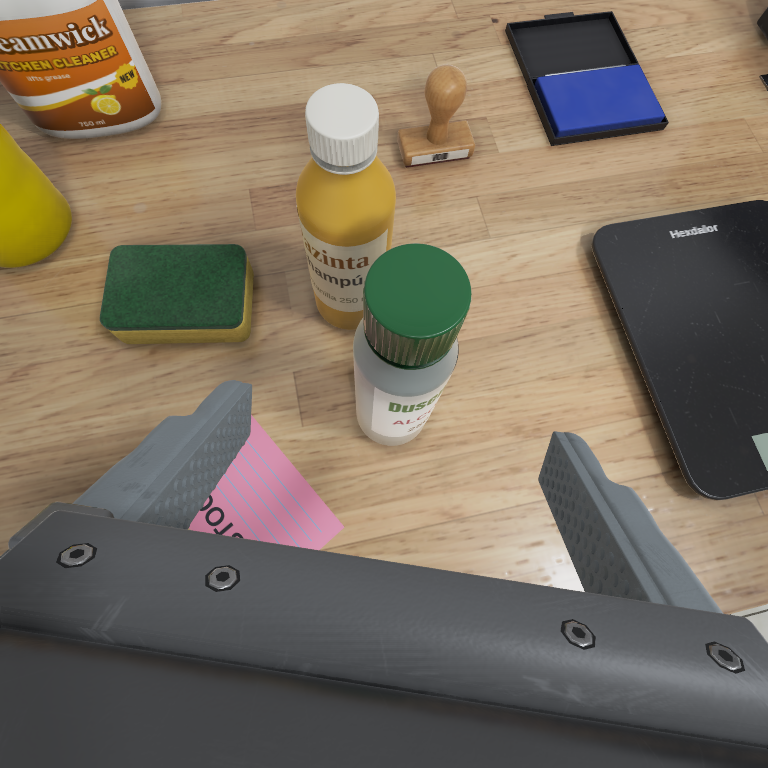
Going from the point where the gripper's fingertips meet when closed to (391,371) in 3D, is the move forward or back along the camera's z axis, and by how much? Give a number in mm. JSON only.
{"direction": "forward", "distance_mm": 42}

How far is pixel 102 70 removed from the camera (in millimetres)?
355

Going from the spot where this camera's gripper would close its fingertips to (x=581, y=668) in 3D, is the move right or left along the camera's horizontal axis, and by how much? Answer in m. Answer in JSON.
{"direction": "right", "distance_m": 0.021}

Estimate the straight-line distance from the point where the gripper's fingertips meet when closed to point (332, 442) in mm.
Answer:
177

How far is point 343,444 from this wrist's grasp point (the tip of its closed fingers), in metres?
0.17

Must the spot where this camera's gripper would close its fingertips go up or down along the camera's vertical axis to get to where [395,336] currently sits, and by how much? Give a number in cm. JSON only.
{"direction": "up", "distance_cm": 3.4}

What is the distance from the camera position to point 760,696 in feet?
0.20

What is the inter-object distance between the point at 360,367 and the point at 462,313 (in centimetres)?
6.4

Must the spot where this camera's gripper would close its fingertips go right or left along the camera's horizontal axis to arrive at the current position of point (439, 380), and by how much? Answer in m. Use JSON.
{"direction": "right", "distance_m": 0.020}

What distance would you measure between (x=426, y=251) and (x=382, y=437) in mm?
156

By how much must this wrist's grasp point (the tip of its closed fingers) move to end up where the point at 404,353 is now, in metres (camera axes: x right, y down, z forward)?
(0.003, -0.028, 0.020)

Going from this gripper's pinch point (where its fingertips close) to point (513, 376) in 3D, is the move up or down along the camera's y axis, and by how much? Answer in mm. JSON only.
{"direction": "up", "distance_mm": 22}

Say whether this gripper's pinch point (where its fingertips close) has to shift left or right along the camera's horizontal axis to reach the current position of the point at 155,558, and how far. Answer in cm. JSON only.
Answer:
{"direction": "left", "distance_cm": 3.8}

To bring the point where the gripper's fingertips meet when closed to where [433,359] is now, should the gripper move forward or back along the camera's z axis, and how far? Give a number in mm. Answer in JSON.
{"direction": "forward", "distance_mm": 30}

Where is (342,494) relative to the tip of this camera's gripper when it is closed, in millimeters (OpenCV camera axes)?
(-33, 58, 160)

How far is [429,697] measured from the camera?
56 millimetres

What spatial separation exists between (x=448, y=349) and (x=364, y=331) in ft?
0.12

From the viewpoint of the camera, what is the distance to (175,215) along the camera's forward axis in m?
0.39

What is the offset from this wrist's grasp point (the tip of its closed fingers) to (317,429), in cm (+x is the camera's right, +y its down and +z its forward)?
(-5.2, 1.6, 17.3)

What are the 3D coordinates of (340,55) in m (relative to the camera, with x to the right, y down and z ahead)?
(-0.041, -0.310, 0.450)
